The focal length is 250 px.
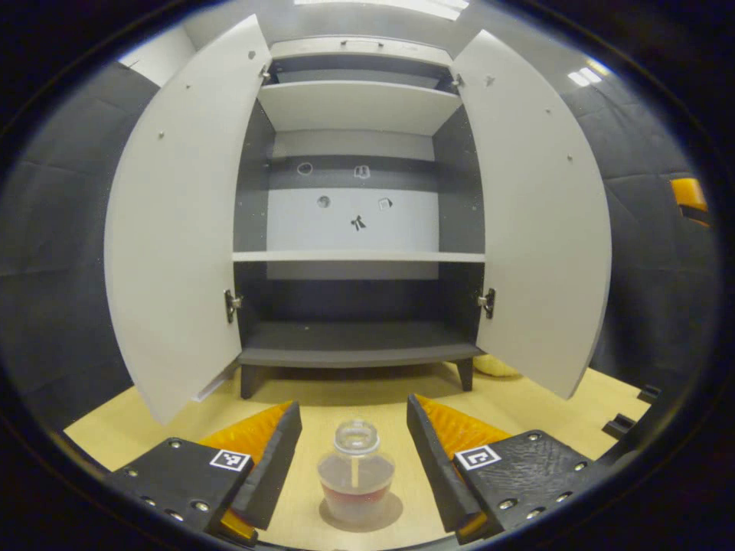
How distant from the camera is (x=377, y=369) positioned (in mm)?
615

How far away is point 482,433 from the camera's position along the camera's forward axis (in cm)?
8.6

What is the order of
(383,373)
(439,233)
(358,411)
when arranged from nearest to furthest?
(358,411) → (383,373) → (439,233)

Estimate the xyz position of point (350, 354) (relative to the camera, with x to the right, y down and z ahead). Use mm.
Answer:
(-30, 168, 434)

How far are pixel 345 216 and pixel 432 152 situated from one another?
388 mm

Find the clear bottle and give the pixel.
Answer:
(355, 478)

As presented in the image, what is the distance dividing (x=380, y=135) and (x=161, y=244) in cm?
72.8

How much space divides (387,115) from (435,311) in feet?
2.193

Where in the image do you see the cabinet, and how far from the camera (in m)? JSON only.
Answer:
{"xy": [357, 222], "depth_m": 0.702}

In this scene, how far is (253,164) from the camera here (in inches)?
19.12

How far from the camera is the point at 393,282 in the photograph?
2.234 feet

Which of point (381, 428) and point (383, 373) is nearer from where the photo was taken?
point (381, 428)

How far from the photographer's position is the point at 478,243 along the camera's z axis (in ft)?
1.629

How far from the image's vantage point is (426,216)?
72.7cm

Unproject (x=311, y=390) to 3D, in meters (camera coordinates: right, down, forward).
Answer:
(-0.124, 0.304, 0.499)

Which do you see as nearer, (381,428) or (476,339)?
(381,428)

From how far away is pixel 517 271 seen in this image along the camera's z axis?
0.355 metres

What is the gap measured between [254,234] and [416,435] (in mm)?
588

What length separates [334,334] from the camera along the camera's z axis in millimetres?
542
